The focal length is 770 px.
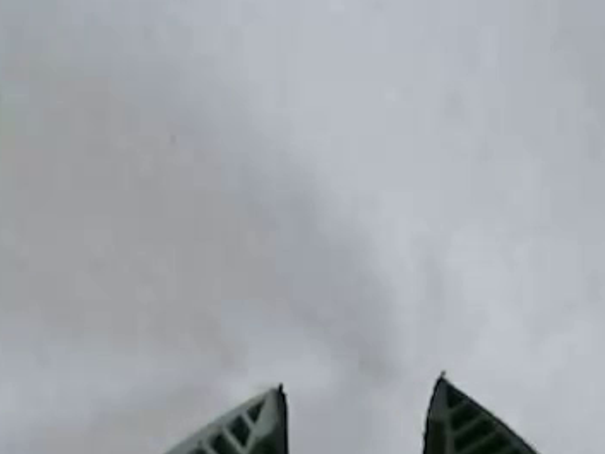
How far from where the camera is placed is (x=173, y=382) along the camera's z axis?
0.448 ft

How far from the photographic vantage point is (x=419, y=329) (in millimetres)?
135

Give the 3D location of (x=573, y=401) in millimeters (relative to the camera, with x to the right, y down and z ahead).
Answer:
(49, 31, 136)

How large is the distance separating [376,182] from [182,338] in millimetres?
43

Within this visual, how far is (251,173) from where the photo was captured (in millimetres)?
133

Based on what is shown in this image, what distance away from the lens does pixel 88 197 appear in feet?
0.438

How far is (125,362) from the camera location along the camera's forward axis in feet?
0.447

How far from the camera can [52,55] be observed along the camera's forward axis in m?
0.131

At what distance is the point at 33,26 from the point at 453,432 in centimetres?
9.3

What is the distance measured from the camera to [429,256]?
0.134 metres

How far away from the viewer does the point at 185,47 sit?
131mm

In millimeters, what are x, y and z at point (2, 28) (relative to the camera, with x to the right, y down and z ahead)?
(-49, -32, 131)

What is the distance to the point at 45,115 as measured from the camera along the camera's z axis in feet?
0.434

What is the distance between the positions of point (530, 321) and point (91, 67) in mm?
87

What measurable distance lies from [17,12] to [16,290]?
46 mm

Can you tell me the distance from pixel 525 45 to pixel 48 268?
89mm

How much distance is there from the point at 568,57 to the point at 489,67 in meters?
0.013

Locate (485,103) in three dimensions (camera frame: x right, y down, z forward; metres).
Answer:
(0.031, -0.021, 0.132)
